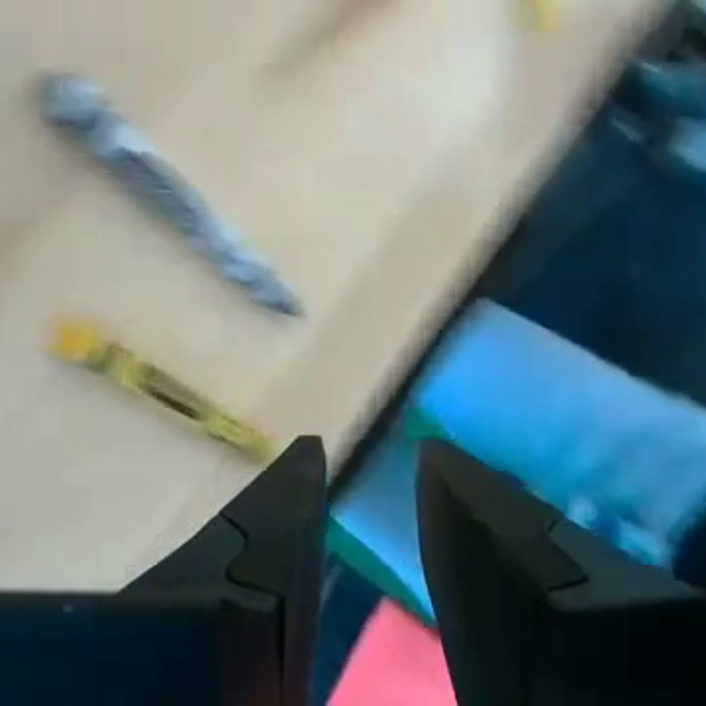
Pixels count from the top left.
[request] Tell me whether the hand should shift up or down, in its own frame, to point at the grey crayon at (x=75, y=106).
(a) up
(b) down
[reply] (a)
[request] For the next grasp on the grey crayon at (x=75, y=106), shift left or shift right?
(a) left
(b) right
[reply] (a)
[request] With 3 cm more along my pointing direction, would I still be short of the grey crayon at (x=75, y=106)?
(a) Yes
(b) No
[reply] (a)
